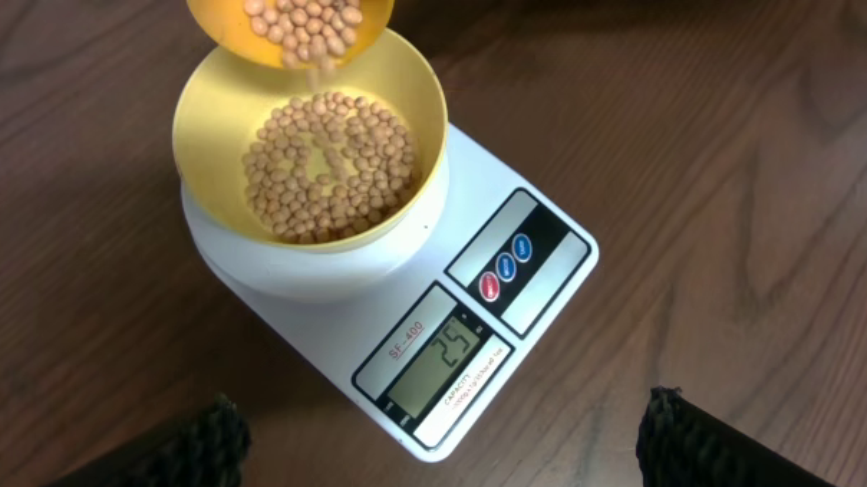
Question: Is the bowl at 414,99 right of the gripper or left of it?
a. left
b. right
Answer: a. left

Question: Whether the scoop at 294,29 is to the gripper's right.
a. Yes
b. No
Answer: b. No

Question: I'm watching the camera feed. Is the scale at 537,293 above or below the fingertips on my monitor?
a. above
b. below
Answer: a. above

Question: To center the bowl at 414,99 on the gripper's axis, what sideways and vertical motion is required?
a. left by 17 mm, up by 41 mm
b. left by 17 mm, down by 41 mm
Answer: a. left by 17 mm, up by 41 mm

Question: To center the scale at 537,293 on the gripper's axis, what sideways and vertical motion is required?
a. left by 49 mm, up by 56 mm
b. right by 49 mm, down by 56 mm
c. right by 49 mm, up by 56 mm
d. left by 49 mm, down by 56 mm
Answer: b. right by 49 mm, down by 56 mm

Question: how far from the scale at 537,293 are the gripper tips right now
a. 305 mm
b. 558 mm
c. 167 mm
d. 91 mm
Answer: c. 167 mm

